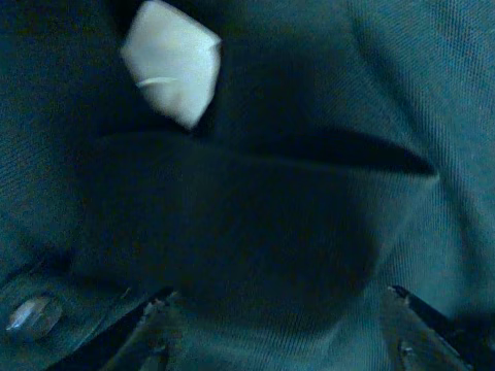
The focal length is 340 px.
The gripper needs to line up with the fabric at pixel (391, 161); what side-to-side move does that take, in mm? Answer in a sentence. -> Taken left-right from the claw, the fabric at pixel (391, 161) is located 36 millimetres right.
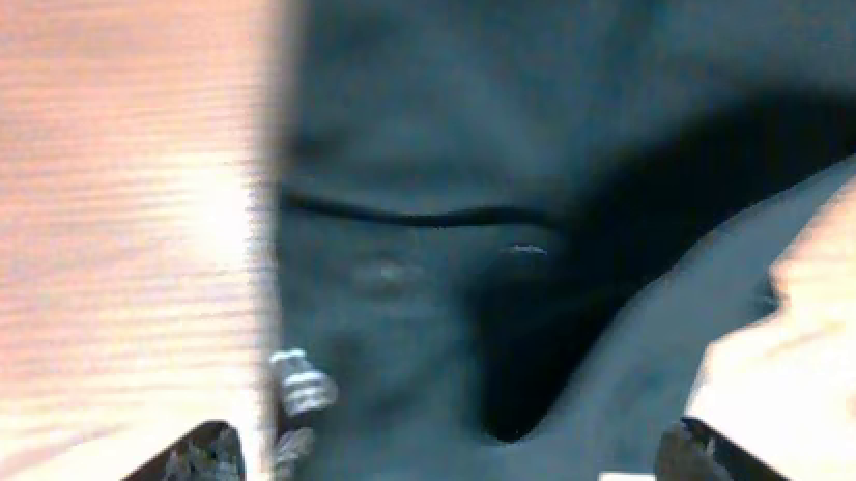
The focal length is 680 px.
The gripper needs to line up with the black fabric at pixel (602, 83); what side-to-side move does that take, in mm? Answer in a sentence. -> Taken left-right from the claw, the black fabric at pixel (602, 83) is located 53 millimetres right.
